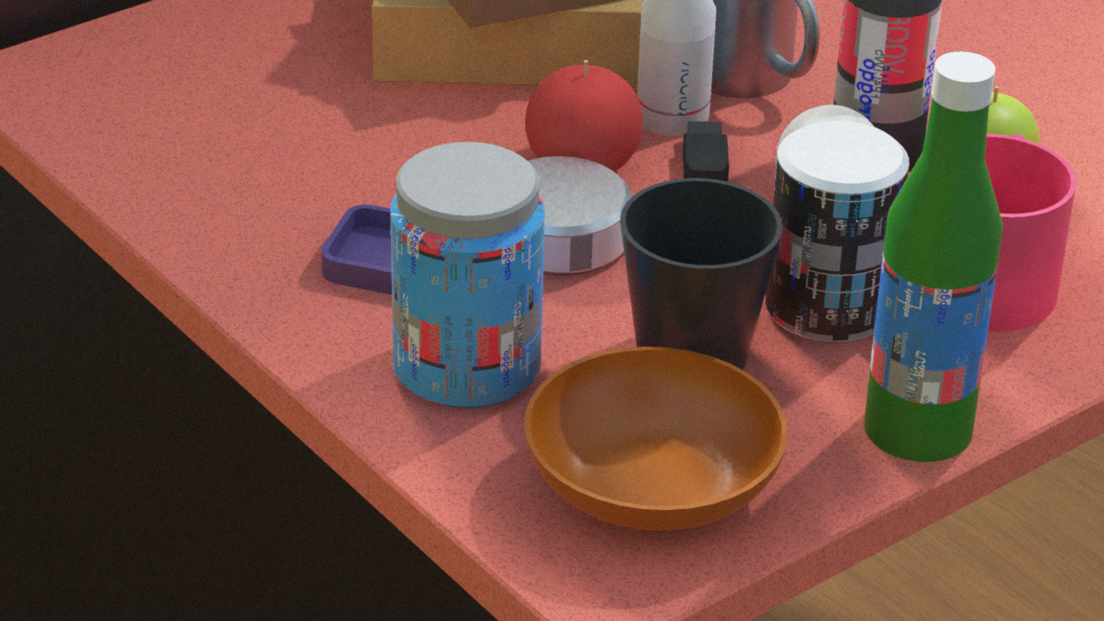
what depth is the jar seen at (467,274) at 1.42m
what is distance of the cup seen at (698,292) to the camera 1.45m
How far into the scene is the point at (1058,36), counting from the camera? 1.83m
From this vantage point, how far off is the bottle seen at (938,277)? 1.38m
Is the point at (915,315) more in the foreground than the point at (912,153)? yep
Now determine: the point at (293,398) or the point at (828,93), which is farther from the camera? the point at (828,93)
